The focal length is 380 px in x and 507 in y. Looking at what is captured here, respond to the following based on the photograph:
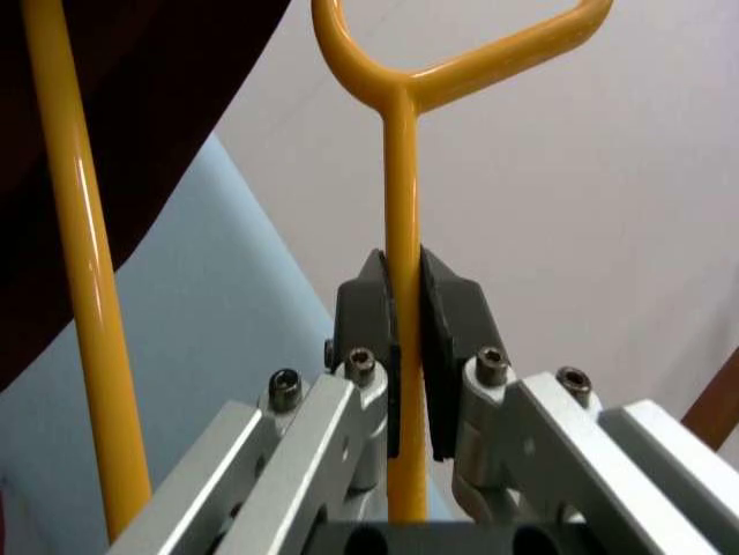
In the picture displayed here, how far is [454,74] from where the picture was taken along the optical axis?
0.408 ft

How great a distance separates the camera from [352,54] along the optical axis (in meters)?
0.130

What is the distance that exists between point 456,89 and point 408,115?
0.059ft

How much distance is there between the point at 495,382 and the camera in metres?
0.084

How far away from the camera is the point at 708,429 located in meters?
0.582

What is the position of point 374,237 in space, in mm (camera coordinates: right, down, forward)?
(14, -51, 607)

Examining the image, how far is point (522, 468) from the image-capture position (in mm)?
75

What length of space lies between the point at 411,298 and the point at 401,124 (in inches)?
1.72

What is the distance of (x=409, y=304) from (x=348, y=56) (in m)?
0.068

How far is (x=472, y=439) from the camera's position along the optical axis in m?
0.085

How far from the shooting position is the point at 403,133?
0.126 metres

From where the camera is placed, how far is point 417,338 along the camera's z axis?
0.119 metres

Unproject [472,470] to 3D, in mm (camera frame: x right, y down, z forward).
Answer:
(25, 33, 87)

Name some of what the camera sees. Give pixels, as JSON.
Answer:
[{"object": "garment", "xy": [150, 103]}, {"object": "hanger", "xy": [398, 149]}]
